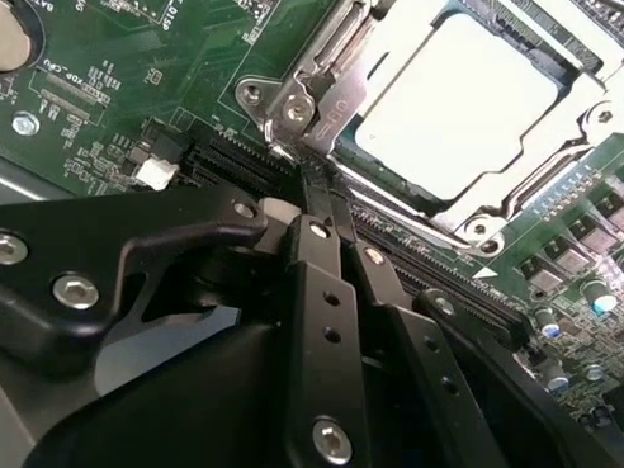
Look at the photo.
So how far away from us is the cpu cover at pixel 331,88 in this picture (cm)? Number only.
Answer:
13.3
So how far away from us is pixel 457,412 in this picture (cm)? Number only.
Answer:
8.0
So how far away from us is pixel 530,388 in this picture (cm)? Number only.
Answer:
10.3
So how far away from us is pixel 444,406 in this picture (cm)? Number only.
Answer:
7.9
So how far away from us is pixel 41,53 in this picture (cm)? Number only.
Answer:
13.3
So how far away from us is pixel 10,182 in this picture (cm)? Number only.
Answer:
15.1
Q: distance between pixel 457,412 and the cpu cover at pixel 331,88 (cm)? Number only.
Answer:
8.7
